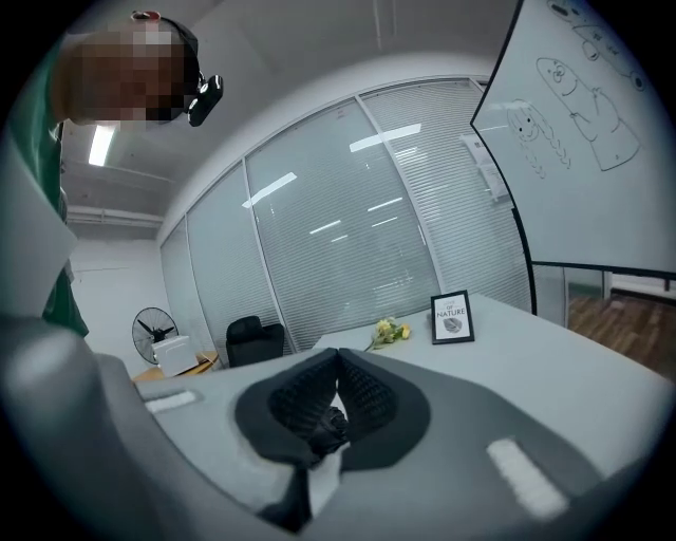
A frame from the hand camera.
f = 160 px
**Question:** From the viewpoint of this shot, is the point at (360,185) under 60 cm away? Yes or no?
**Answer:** no

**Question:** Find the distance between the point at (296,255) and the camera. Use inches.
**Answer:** approx. 42.6 in

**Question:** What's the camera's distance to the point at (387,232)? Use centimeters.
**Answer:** approx. 92.3 cm

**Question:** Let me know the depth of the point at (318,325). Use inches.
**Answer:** approx. 42.2 in

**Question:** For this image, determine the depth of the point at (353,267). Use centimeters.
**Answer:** approx. 98.8 cm

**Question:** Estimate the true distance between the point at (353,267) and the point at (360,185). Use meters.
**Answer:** approx. 0.533 m

